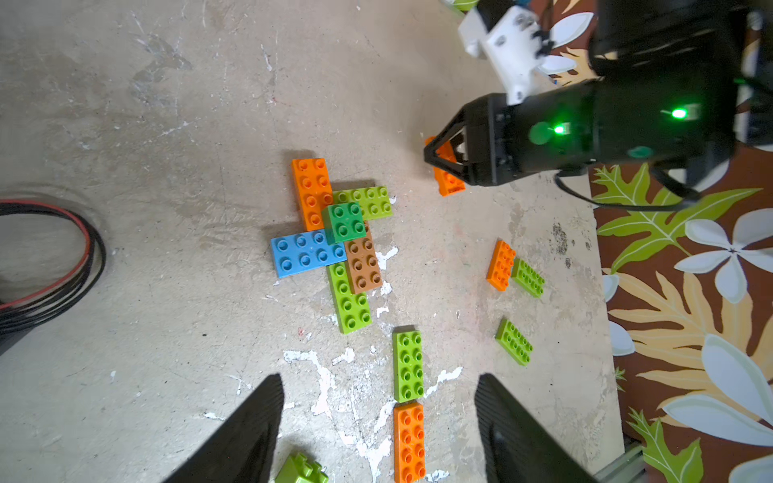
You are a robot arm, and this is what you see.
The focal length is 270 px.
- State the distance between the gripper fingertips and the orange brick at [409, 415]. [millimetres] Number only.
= 216
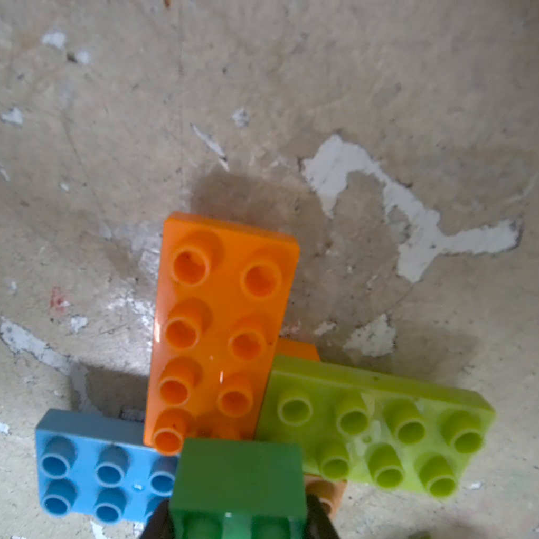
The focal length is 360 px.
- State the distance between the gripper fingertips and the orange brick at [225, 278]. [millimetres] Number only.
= 60
